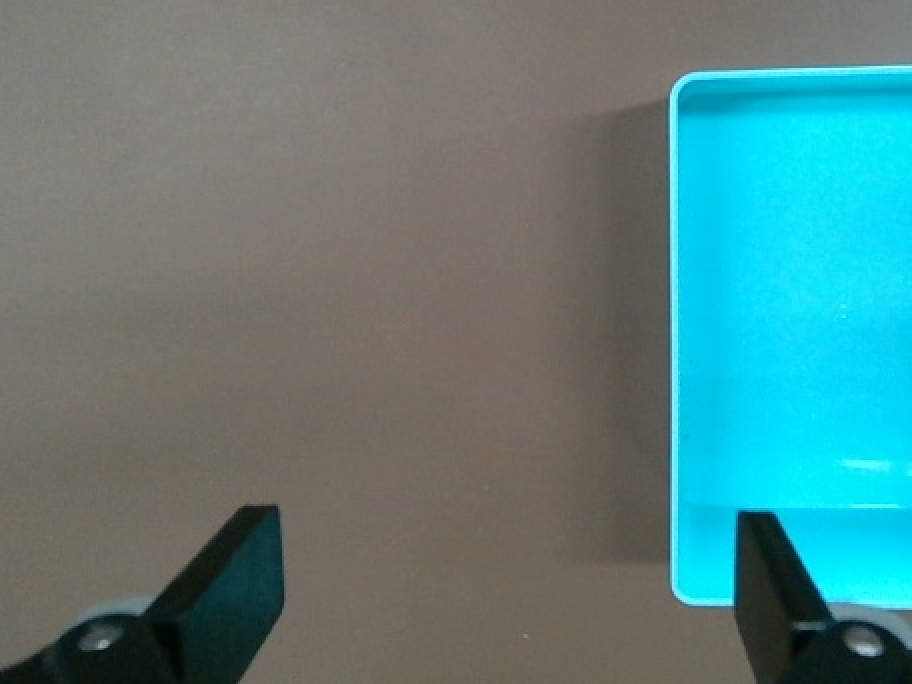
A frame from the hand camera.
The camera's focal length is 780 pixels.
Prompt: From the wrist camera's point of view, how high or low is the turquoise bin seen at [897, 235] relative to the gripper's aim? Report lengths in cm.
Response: up by 2.7 centimetres

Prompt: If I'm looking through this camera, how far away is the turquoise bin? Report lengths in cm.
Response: about 51.5 centimetres

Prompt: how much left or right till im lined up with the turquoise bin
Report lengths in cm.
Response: right by 23.4 centimetres

